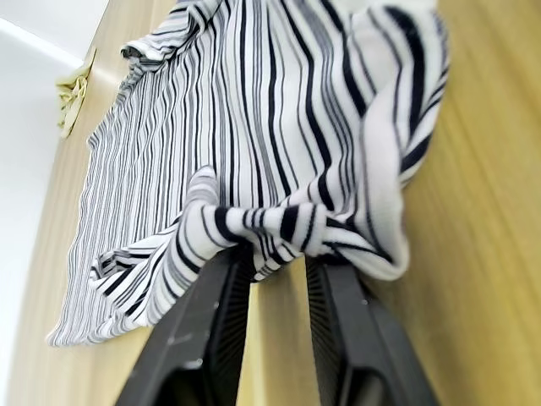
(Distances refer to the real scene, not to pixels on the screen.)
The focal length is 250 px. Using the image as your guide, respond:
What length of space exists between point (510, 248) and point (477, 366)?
0.04m

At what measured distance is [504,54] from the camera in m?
0.08

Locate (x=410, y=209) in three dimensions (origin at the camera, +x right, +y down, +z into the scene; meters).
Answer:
(0.048, -0.004, 0.091)

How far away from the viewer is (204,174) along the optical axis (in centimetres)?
15.9

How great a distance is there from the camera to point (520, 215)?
73mm

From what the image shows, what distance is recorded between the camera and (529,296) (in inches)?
2.69

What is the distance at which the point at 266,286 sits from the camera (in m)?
0.13

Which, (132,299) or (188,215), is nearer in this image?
(188,215)

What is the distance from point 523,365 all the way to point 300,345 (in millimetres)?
71

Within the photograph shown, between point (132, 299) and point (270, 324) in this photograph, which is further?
point (132, 299)

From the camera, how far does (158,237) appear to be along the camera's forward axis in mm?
191

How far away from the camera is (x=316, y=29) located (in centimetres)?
13.2

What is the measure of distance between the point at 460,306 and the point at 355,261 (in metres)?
0.04

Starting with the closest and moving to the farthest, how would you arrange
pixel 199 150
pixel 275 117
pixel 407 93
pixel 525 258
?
1. pixel 525 258
2. pixel 407 93
3. pixel 275 117
4. pixel 199 150

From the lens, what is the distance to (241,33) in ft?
0.58

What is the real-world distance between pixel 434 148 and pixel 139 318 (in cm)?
18.8

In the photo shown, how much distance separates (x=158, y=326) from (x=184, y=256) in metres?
0.04

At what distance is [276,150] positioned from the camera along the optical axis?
13.1 cm

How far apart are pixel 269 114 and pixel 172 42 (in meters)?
0.20

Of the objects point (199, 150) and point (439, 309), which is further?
point (199, 150)

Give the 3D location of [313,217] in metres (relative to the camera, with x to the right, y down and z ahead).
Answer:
(0.010, -0.001, 0.067)

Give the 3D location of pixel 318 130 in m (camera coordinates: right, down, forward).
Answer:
(0.020, -0.041, 0.117)

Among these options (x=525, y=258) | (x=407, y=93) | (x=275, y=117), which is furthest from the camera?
(x=275, y=117)
